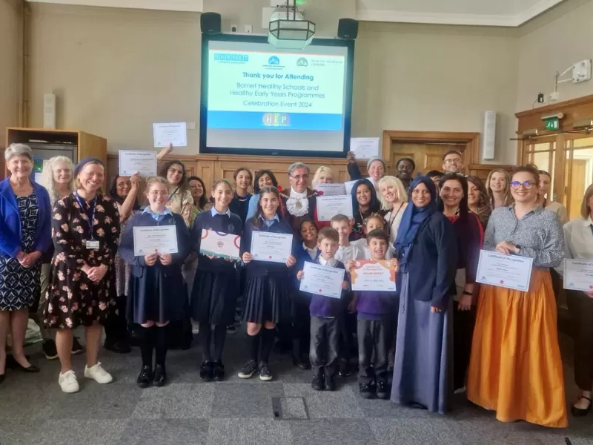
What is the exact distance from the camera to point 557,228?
265 centimetres

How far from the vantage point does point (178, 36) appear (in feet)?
20.4

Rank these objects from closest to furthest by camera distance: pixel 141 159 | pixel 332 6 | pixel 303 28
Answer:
pixel 141 159, pixel 303 28, pixel 332 6

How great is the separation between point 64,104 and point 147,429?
498cm

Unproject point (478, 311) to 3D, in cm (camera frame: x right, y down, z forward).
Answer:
(116, 56, 291)

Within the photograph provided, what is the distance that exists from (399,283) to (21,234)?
2.60 meters

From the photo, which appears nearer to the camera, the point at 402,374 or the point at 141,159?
the point at 402,374

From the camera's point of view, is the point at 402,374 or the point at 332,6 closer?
the point at 402,374

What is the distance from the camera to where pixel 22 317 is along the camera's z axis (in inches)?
130

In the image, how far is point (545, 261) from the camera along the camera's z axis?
104 inches

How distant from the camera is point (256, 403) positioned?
301 centimetres

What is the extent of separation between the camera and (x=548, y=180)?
370 centimetres

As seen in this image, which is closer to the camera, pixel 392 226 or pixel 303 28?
pixel 392 226

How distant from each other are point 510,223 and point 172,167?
2644 millimetres

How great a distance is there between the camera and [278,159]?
20.5ft

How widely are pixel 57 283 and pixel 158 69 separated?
160 inches

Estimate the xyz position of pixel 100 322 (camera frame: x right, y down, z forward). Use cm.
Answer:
(-138, 70, 321)

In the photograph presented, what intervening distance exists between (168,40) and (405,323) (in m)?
5.15

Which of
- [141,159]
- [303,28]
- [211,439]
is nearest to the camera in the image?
[211,439]

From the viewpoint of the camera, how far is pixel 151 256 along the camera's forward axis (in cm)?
300

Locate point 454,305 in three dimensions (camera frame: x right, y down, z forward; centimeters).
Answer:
(107, 56, 311)

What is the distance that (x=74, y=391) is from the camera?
3081mm

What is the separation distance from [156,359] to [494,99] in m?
5.78
